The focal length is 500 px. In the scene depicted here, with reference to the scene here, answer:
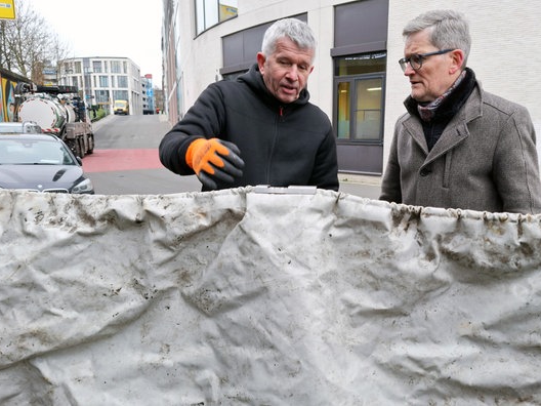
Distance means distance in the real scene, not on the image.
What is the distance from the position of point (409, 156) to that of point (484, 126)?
385 millimetres

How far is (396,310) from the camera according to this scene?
132cm

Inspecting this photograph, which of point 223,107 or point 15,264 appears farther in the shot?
point 223,107

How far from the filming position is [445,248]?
1276mm

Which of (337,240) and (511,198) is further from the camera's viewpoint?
(511,198)

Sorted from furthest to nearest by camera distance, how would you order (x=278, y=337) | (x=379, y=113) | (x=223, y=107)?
(x=379, y=113) → (x=223, y=107) → (x=278, y=337)

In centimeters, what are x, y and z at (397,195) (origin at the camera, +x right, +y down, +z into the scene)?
(68, -4, 263)

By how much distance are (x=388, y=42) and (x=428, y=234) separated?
37.6 feet

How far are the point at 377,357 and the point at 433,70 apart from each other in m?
1.30

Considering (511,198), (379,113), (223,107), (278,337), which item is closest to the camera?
(278,337)

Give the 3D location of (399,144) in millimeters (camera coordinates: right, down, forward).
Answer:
(647, -296, 2455)

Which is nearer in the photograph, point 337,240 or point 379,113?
point 337,240

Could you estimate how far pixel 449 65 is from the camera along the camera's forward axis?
207 centimetres

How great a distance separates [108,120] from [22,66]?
80.3 feet

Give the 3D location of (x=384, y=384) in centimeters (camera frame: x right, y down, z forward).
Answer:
(31, 49, 132)

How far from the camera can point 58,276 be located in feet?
4.76

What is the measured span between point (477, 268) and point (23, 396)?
4.39 feet

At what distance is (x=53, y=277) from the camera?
4.76ft

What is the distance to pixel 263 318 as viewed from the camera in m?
1.31

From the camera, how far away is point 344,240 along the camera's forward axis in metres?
1.31

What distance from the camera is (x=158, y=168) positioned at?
58.3 feet

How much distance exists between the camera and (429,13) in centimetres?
208
